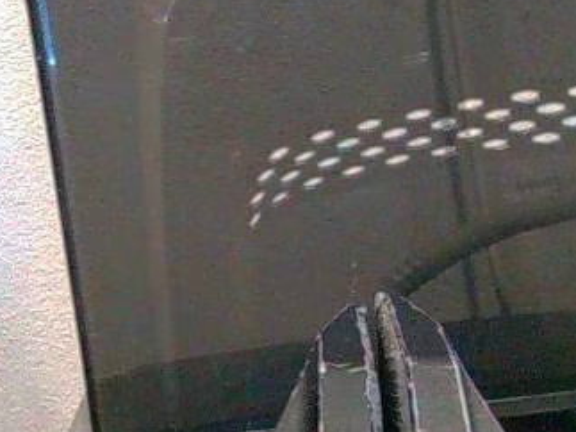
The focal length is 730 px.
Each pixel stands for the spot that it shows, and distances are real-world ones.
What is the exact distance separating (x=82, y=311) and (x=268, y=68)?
0.138 metres

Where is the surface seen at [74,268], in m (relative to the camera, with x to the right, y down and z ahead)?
(-0.096, 0.024, 0.326)

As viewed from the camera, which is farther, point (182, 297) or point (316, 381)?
point (182, 297)

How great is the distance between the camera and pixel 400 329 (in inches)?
3.63

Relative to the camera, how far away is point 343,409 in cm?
8.2

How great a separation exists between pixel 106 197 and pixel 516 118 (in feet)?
0.623

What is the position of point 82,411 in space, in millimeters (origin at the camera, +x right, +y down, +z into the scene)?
(-103, 98, 362)

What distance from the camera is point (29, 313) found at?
0.522 meters

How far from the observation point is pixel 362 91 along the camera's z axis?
1.067 feet

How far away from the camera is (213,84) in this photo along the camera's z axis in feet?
1.039

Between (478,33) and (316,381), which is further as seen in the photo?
(478,33)

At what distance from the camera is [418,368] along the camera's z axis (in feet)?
0.276

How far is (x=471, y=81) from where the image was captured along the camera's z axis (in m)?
0.330

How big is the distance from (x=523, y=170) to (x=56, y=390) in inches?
14.93

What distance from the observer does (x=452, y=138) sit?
13.25 inches

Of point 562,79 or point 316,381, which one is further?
point 562,79

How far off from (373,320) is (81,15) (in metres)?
0.248

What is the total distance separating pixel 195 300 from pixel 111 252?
0.045 metres

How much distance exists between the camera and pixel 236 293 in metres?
0.342

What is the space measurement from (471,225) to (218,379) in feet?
0.468

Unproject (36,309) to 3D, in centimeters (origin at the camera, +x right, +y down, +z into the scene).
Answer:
(-18.2, 6.8, 52.2)
